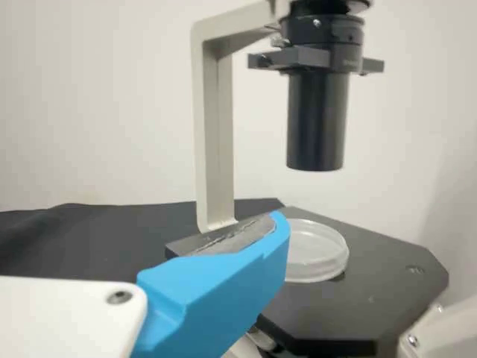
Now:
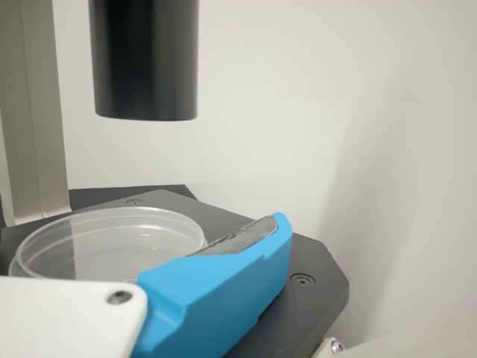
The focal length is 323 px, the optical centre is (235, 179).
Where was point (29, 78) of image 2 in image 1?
[221, 136]
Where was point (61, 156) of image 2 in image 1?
[231, 185]
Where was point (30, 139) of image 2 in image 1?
[218, 174]
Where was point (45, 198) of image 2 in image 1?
[221, 211]
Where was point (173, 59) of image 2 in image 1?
[335, 133]
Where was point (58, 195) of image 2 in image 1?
[227, 210]
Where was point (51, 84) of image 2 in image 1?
[231, 139]
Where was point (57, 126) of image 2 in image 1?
[231, 165]
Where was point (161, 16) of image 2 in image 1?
[332, 112]
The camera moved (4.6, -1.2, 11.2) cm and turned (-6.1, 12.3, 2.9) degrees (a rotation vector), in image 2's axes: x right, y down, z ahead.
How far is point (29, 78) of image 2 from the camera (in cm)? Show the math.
Match in image 1: (221, 136)
Lens distortion: small
With the camera's turn undone = (221, 136) rotated by (6.1, -12.3, -2.9) degrees = (145, 101)
Parallax in x = 145 − 29 = 116 px
Pixels from centre = 145 − 235 = -90 px
Depth = (focal length × move right − pixels from centre × move ahead) ÷ parallax = (323 × 4.6 − (-90) × 11.2) ÷ 116 = (1485.8 − (-1008)) ÷ 116 = 2493.8 ÷ 116 = 21.5 cm
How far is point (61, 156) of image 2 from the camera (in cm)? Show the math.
Match in image 1: (231, 185)
Lens distortion: small
With the camera's turn undone = (231, 185) rotated by (6.1, -12.3, -2.9) degrees = (160, 152)
Parallax in x = 160 − 61 = 99 px
Pixels from centre = 160 − 235 = -75 px
Depth = (focal length × move right − pixels from centre × move ahead) ÷ parallax = (323 × 4.6 − (-75) × 11.2) ÷ 99 = (1485.8 − (-840)) ÷ 99 = 2325.8 ÷ 99 = 23.5 cm
